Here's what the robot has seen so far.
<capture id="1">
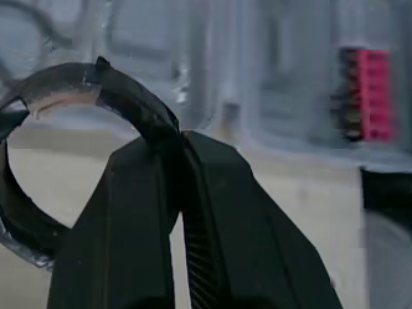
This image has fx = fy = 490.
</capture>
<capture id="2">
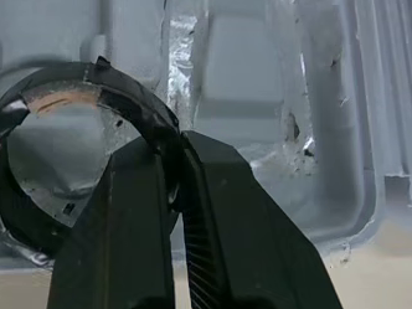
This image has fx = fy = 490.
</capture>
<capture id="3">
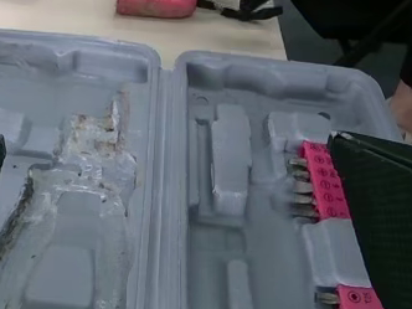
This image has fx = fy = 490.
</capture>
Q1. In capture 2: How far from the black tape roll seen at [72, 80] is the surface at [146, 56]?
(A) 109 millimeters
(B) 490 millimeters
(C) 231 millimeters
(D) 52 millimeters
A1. (D) 52 millimeters

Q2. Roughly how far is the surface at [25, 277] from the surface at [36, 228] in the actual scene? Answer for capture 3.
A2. 22 millimeters

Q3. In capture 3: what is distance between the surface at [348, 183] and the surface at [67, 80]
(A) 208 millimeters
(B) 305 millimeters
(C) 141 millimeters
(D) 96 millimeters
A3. (A) 208 millimeters

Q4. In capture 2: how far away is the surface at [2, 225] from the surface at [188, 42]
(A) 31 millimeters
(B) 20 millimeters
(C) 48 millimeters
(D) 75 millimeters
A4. (D) 75 millimeters

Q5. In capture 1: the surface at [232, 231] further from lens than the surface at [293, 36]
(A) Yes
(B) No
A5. (B) No

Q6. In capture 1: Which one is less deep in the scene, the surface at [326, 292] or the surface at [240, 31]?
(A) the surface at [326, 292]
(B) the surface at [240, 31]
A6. (A) the surface at [326, 292]

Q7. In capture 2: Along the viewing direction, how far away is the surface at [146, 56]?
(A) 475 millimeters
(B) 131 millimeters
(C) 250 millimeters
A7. (B) 131 millimeters

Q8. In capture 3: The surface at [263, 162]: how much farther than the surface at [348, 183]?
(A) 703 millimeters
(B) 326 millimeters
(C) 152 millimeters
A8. (C) 152 millimeters

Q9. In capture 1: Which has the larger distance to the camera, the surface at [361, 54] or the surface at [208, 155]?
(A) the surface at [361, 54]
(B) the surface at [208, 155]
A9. (A) the surface at [361, 54]

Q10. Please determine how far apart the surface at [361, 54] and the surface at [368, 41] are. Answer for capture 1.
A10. 9 millimeters

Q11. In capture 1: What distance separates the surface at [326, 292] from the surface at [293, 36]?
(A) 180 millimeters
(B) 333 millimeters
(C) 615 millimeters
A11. (A) 180 millimeters

